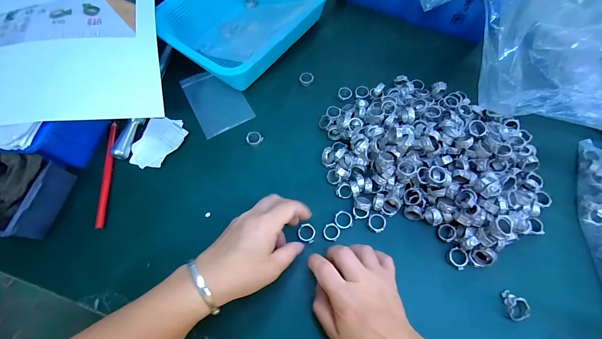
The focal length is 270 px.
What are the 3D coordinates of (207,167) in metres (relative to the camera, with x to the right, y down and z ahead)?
(-0.131, -0.003, 0.377)

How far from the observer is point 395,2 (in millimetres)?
471

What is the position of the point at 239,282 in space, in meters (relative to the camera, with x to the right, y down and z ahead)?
(-0.055, 0.101, 0.243)

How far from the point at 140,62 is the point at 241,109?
14.0cm

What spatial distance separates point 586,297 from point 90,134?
65.0cm

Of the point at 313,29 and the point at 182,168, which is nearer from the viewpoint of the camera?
the point at 182,168

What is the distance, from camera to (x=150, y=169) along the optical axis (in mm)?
376

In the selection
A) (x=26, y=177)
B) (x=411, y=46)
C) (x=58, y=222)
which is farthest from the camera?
(x=411, y=46)

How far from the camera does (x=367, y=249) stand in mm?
294

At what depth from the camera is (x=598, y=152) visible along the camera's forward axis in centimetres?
37.1

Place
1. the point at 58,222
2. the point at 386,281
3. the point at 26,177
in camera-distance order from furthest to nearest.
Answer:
the point at 58,222 → the point at 26,177 → the point at 386,281

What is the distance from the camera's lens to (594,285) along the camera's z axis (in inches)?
12.13

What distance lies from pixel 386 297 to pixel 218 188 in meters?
0.243

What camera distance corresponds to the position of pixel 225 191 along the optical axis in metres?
0.367

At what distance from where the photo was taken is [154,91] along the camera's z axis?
0.343m

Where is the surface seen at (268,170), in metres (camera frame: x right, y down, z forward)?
(-0.046, 0.001, 0.379)

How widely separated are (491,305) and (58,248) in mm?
524

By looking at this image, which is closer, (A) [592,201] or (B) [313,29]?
(A) [592,201]

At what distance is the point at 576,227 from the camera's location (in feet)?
1.105

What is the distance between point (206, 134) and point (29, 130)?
0.189 m

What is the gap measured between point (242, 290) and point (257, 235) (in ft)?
0.166

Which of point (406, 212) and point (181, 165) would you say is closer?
point (406, 212)

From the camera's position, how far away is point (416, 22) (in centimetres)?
47.1
